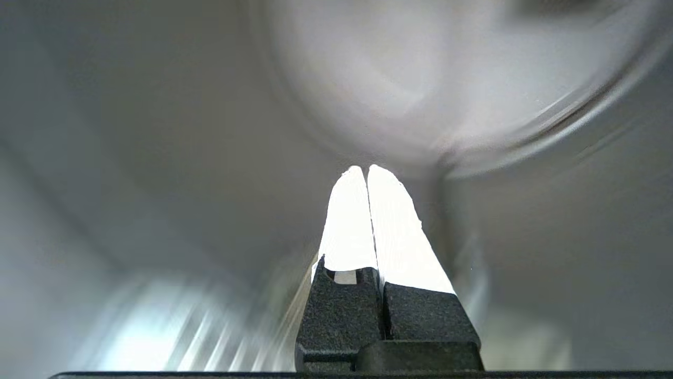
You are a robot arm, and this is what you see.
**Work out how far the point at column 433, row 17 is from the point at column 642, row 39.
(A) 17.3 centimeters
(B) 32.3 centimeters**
(B)

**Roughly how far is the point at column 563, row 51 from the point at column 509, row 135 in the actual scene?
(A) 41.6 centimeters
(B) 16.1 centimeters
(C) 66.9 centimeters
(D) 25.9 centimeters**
(B)

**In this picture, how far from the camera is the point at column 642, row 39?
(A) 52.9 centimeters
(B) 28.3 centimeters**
(A)

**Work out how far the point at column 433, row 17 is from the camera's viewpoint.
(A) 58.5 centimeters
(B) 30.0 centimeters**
(A)

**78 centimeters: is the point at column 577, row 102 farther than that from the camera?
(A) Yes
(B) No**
(B)

